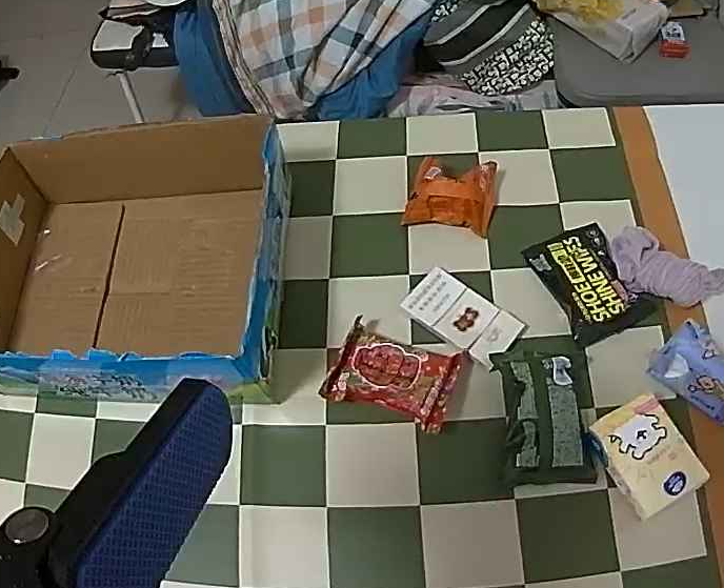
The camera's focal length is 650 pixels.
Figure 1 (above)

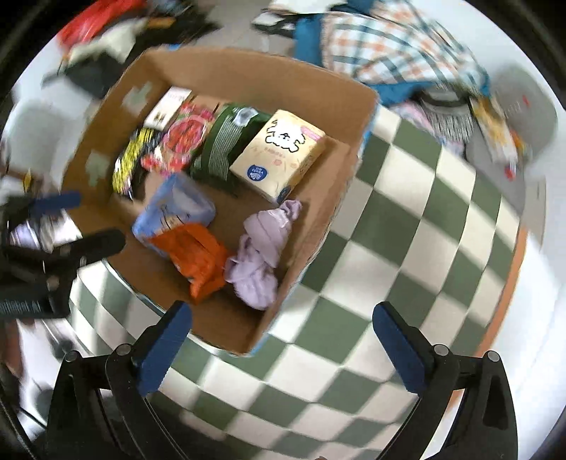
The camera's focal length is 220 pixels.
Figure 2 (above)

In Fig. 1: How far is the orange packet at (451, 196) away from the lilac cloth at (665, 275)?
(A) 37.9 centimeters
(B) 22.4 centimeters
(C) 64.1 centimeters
(B) 22.4 centimeters
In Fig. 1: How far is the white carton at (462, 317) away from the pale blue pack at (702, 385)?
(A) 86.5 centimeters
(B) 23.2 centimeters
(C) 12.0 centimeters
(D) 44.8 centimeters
(B) 23.2 centimeters
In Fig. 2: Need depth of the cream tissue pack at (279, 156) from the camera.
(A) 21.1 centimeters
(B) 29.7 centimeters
(A) 21.1 centimeters
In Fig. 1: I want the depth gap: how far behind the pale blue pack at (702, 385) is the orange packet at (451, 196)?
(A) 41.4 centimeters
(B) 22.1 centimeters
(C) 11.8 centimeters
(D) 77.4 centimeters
(C) 11.8 centimeters
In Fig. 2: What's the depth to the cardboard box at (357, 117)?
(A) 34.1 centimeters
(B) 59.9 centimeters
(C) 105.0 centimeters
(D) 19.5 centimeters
(D) 19.5 centimeters
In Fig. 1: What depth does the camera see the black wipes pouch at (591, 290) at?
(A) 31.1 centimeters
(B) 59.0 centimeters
(B) 59.0 centimeters
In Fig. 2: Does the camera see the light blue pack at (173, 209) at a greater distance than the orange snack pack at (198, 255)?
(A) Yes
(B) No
(A) Yes
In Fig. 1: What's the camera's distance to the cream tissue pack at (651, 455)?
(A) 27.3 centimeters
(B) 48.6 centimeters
(B) 48.6 centimeters
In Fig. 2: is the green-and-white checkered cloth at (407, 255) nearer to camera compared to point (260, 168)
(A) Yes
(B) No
(B) No
